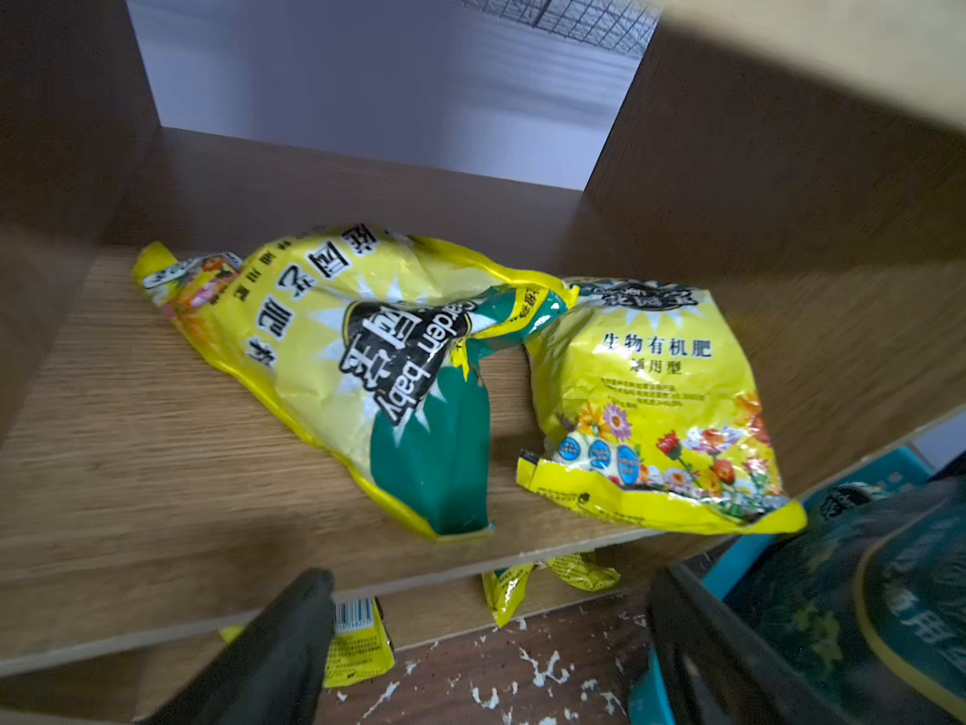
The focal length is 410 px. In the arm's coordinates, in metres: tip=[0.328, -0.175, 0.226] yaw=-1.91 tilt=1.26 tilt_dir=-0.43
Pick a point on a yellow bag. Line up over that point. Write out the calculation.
Yellow bag: at (646, 402)
Where the gripper would land: (385, 706)
Gap right in the image ≈ 0.065 m
Gap up in the image ≈ 0.066 m
Image right, in the arm's axes = (cos(yaw), sin(yaw)) = (cos(-1.91), sin(-1.91)) = (-0.333, -0.943)
Image up, in the arm's axes = (-sin(yaw), cos(yaw)) = (0.943, -0.333)
Move = gap right × image right + gap up × image up = 0.065 × (-0.333, -0.943) + 0.066 × (0.943, -0.333) = (0.041, -0.083) m
Goal = tip + move = (0.328, -0.175) + (0.041, -0.083) = (0.369, -0.258) m
Length of the move = √(0.041² + (-0.083)²) = 0.093 m
Lined up already (within 0.02 m)? 0.093 ≥ 0.02, so no
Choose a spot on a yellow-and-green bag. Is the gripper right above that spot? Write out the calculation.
Yellow-and-green bag: at (378, 351)
Where the gripper would land: (385, 706)
Gap right in the image ≈ -0.036 m
Gap up in the image ≈ 0.059 m
Image right, in the arm's axes = (cos(yaw), sin(yaw)) = (cos(-1.91), sin(-1.91)) = (-0.333, -0.943)
Image up, in the arm's axes = (-sin(yaw), cos(yaw)) = (0.943, -0.333)
Move = gap right × image right + gap up × image up = -0.036 × (-0.333, -0.943) + 0.059 × (0.943, -0.333) = (0.068, 0.014) m
Goal = tip + move = (0.328, -0.175) + (0.068, 0.014) = (0.396, -0.161) m
Length of the move = √(0.068² + 0.014²) = 0.069 m
Lined up (within 0.02 m)? 0.069 ≥ 0.02, so no
